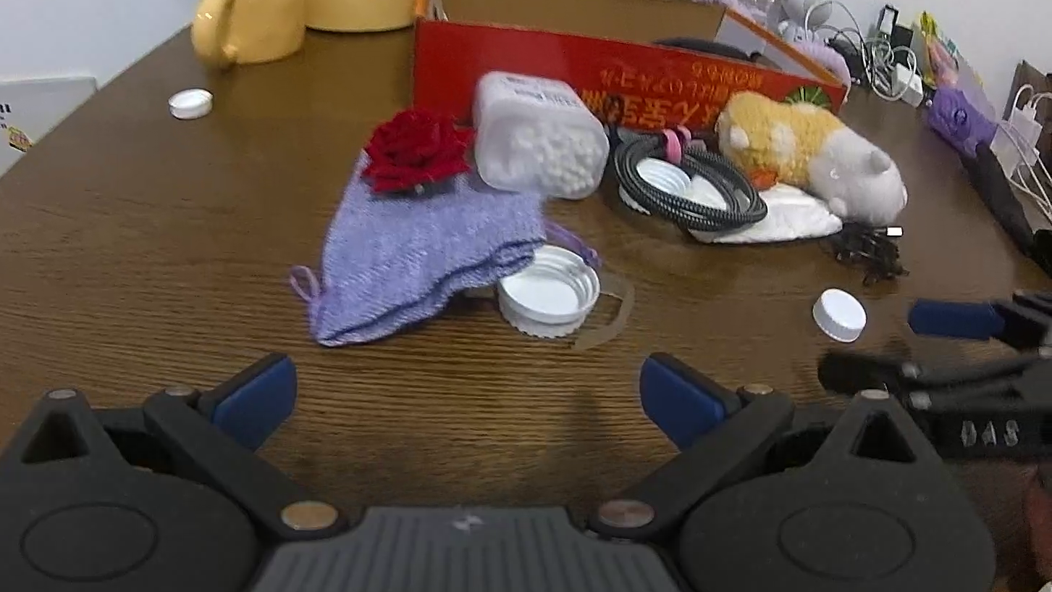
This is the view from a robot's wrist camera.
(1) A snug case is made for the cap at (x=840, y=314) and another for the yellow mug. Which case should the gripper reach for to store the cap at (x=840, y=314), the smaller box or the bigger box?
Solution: the smaller box
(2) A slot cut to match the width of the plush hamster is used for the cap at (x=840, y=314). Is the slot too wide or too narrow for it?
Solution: too wide
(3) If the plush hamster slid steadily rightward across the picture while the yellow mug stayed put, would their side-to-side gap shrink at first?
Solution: no
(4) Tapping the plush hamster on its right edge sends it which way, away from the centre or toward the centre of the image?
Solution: toward the centre
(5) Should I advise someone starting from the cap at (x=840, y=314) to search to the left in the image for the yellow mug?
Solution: yes
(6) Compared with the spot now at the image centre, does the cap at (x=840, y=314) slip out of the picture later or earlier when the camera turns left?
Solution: earlier
